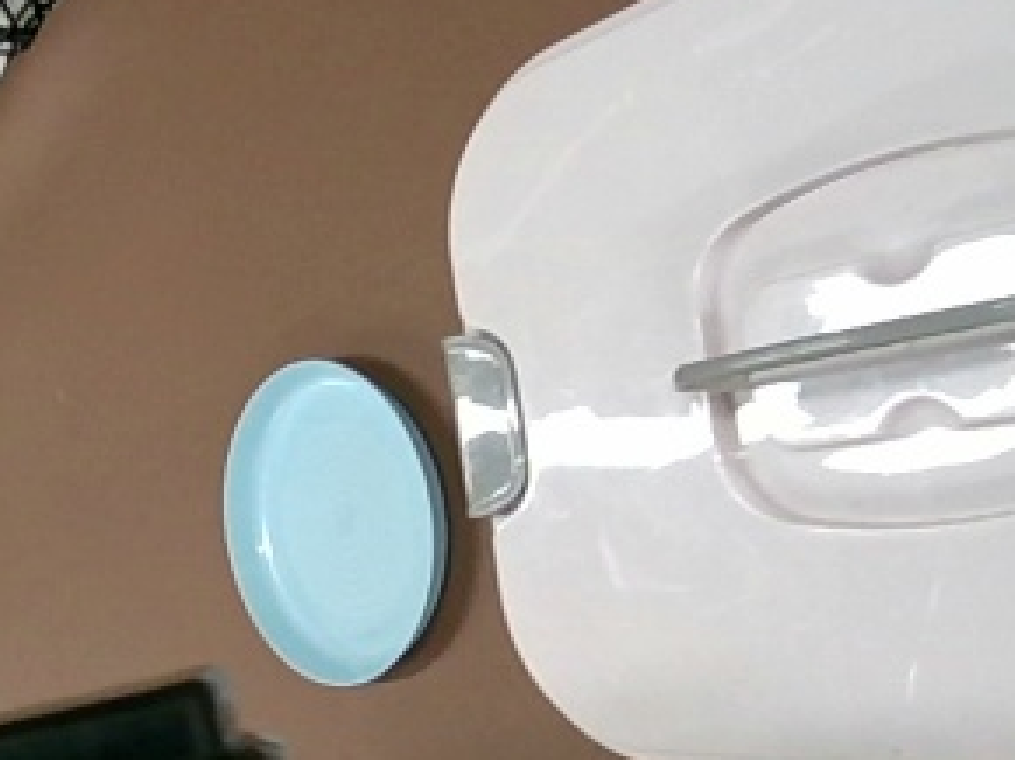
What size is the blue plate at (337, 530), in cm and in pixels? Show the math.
True size ≈ 18.0 cm
Edge pixels: (336, 365), (336, 684)
Apparent size = 684 − 365 = 319 px
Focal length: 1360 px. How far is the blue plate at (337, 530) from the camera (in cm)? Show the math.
Depth = focal length × true size ÷ apparent size = 1360 × 18.0 ÷ 319 = 76.7 cm
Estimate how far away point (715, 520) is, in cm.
40.7
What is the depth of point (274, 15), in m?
0.782
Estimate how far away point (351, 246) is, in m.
0.746
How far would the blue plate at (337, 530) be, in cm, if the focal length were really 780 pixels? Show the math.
Depth = focal length × true size ÷ apparent size = 780 × 18.0 ÷ 319 = 44.0 cm
